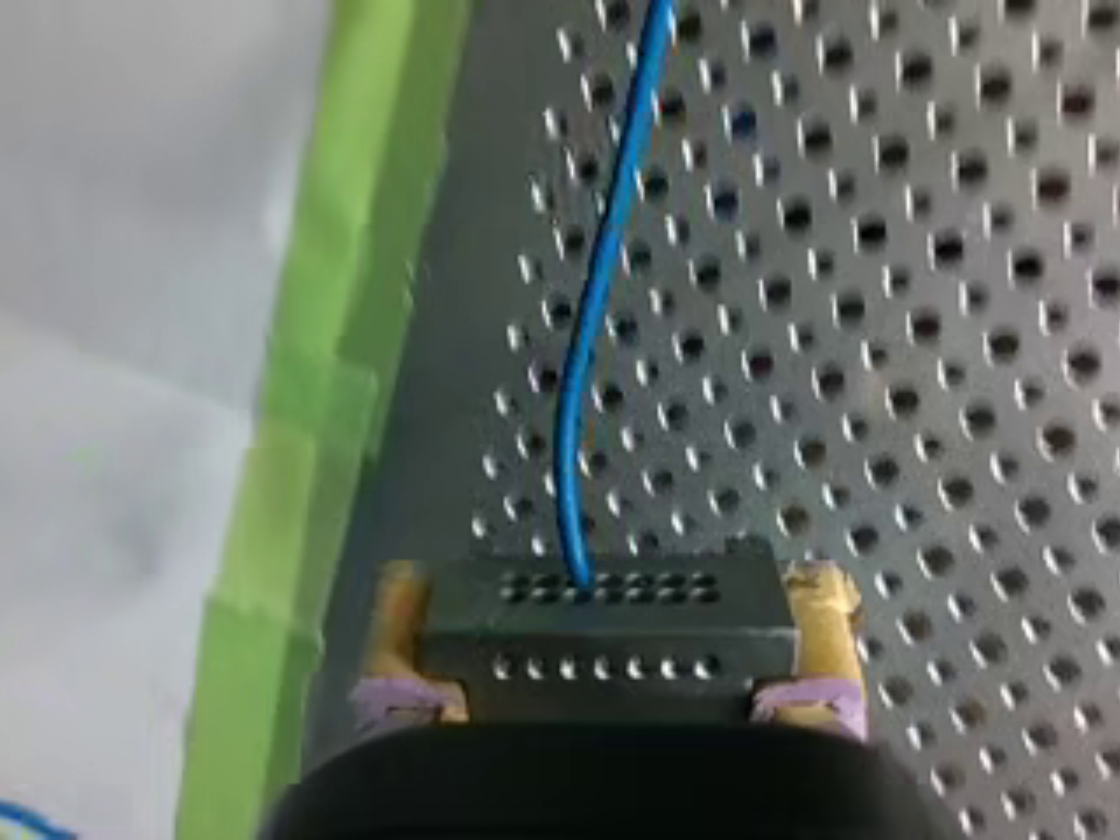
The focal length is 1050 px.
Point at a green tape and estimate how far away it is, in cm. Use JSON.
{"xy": [344, 302], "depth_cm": 30.6}
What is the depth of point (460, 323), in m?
0.298
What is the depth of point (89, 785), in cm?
37.2
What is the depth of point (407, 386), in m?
0.306
